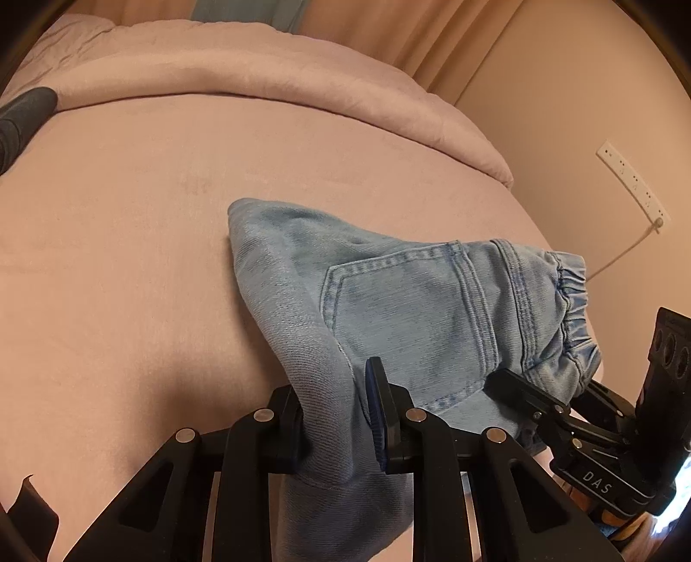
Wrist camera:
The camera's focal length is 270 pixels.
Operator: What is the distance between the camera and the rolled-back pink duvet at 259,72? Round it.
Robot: approx. 11 inches
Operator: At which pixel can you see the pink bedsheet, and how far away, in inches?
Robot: 130,259, 5 inches
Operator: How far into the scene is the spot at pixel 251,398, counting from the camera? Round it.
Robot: approx. 5 inches
